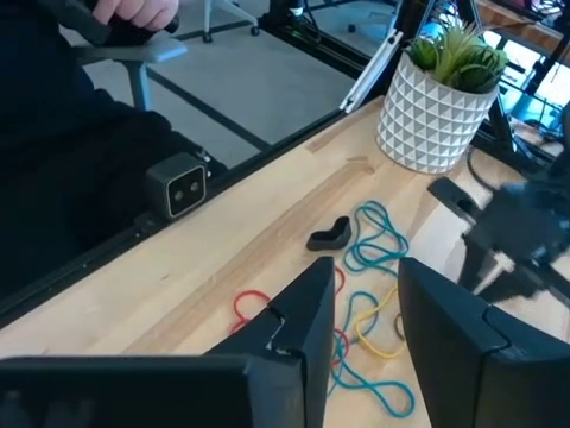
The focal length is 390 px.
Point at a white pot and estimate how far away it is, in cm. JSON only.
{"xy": [434, 114], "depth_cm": 46.6}
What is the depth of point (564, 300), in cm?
28.8
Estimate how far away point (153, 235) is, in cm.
34.7
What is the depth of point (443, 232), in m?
0.454
